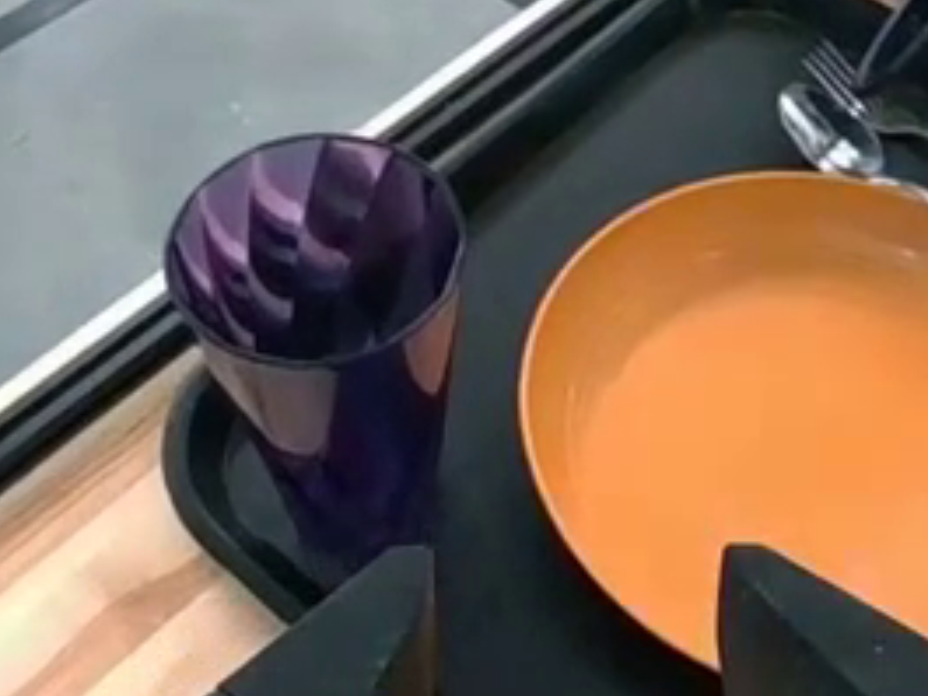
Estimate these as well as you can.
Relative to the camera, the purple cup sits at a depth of 38.0 centimeters.
